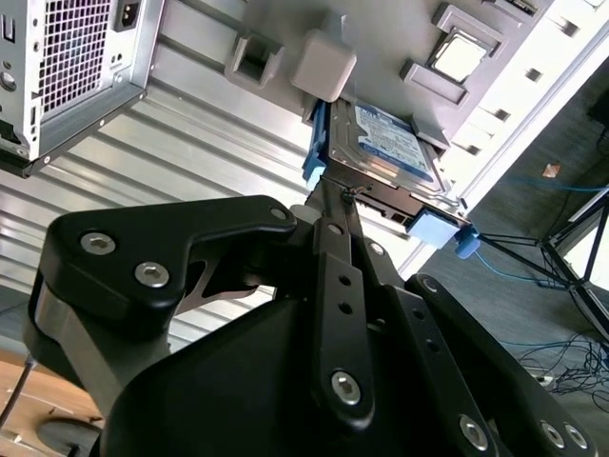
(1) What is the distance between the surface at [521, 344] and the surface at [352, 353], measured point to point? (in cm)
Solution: 199.2cm
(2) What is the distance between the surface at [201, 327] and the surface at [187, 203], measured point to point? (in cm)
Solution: 48.9cm
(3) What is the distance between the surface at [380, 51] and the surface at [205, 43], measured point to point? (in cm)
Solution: 15.2cm
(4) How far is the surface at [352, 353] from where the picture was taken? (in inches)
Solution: 2.8in
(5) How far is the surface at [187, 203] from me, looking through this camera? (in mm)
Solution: 97mm
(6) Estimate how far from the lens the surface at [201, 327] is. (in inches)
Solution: 21.5in
